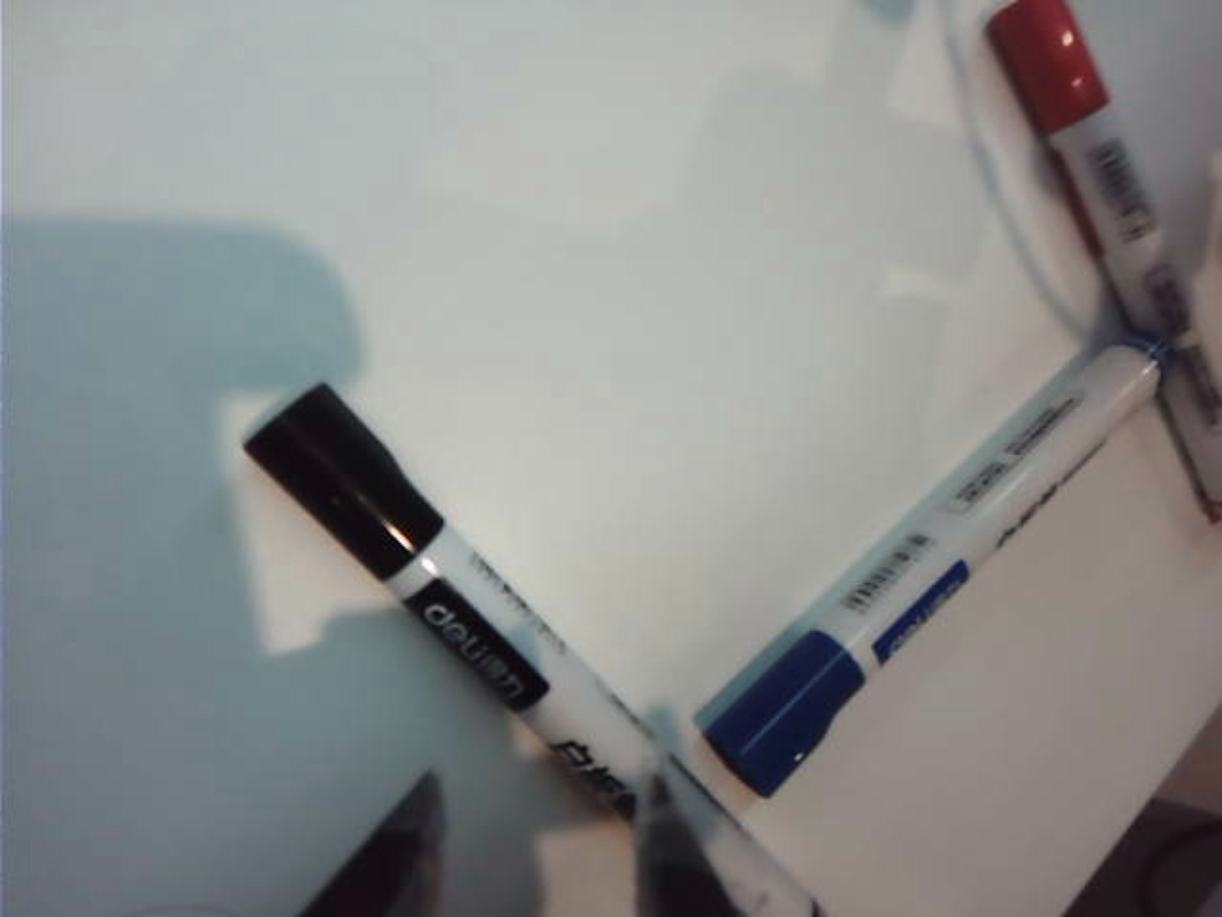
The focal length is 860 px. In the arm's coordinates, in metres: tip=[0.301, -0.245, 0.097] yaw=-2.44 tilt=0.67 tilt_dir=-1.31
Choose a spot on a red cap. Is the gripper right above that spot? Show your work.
Red cap: pixel (1037, 37)
Where the gripper would land: (459, 699)
Offset right in the picture ≈ 0.121 m
Offset up in the picture ≈ 0.143 m
Picture right, in the arm's axes = (cos(yaw), sin(yaw)) = (cos(-2.44), sin(-2.44)) = (-0.764, -0.645)
Picture up, in the arm's axes = (-sin(yaw), cos(yaw)) = (0.645, -0.764)
Move = offset right * picture right + offset up * picture up = 0.121 * (-0.764, -0.645) + 0.143 * (0.645, -0.764) = (0.000, -0.187) m
New position = tip + move = (0.301, -0.245) + (0.000, -0.187) = (0.301, -0.432) m
Distance to move = sqrt(0.000^2 + (-0.187)^2) = 0.187 m
Lined up (within 0.02 m)? 0.187 >= 0.02, so no
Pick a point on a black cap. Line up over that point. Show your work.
Black cap: pixel (316, 447)
Where the gripper would land: (459, 699)
Offset right in the picture ≈ -0.026 m
Offset up in the picture ≈ 0.042 m
Picture right, in the arm's axes = (cos(yaw), sin(yaw)) = (cos(-2.44), sin(-2.44)) = (-0.764, -0.645)
Picture up, in the arm's axes = (-sin(yaw), cos(yaw)) = (0.645, -0.764)
Move = offset right * picture right + offset up * picture up = -0.026 * (-0.764, -0.645) + 0.042 * (0.645, -0.764) = (0.047, -0.015) m
New position = tip + move = (0.301, -0.245) + (0.047, -0.015) = (0.348, -0.260) m
Distance to move = sqrt(0.047^2 + (-0.015)^2) = 0.049 m
Lined up already (within 0.02 m)? 0.049 >= 0.02, so no
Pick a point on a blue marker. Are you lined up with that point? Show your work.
Blue marker: pixel (770, 726)
Where the gripper would land: (459, 699)
Offset right in the picture ≈ 0.058 m
Offset up in the picture ≈ -0.006 m
Picture right, in the arm's axes = (cos(yaw), sin(yaw)) = (cos(-2.44), sin(-2.44)) = (-0.764, -0.645)
Picture up, in the arm's axes = (-sin(yaw), cos(yaw)) = (0.645, -0.764)
Move = offset right * picture right + offset up * picture up = 0.058 * (-0.764, -0.645) + (-0.006) * (0.645, -0.764) = (-0.048, -0.033) m
New position = tip + move = (0.301, -0.245) + (-0.048, -0.033) = (0.253, -0.278) m
Distance to move = sqrt((-0.048)^2 + (-0.033)^2) = 0.058 m
Lined up (within 0.02 m)? 0.058 >= 0.02, so no
